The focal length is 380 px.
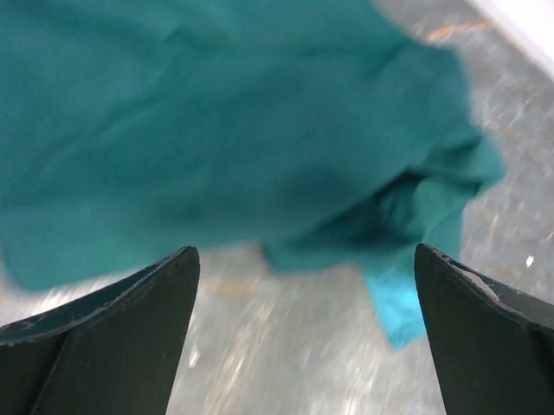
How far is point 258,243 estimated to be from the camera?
0.248 meters

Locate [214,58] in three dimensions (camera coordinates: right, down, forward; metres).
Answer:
(-0.038, -0.092, 0.234)

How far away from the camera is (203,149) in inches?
9.26

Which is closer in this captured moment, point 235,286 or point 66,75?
point 66,75

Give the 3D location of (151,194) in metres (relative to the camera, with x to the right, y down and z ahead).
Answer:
(-0.075, -0.008, 0.231)

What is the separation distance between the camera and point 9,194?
21.3 centimetres

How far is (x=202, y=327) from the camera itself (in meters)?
0.245

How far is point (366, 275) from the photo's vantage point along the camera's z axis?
271 millimetres

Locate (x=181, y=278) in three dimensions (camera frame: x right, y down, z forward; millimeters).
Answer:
(-33, 25, 133)

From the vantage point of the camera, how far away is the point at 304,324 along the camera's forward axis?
0.262 metres

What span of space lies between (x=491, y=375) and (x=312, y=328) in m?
0.188

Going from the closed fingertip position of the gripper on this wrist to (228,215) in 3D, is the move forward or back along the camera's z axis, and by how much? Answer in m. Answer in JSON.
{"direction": "forward", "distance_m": 0.090}

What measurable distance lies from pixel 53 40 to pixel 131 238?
114 mm

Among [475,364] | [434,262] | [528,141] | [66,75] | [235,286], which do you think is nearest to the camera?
[475,364]

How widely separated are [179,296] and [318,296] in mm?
151

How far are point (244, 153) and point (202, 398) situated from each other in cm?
16.2

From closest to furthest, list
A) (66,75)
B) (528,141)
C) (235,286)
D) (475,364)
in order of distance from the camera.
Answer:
(475,364) → (66,75) → (235,286) → (528,141)

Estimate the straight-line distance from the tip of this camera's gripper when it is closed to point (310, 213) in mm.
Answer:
89

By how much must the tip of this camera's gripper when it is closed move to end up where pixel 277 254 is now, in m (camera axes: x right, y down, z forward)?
(-0.011, 0.012, 0.102)

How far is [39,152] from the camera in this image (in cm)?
21.2

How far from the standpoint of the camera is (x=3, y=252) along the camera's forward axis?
0.215 meters

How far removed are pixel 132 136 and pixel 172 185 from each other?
0.036 meters

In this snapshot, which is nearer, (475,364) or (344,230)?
(475,364)

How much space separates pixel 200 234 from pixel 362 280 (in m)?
0.121

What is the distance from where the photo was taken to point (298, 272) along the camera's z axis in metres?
0.258

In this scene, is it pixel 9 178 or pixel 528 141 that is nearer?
pixel 9 178

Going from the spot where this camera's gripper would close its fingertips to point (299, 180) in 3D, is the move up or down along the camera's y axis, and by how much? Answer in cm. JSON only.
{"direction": "up", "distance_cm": 3.6}
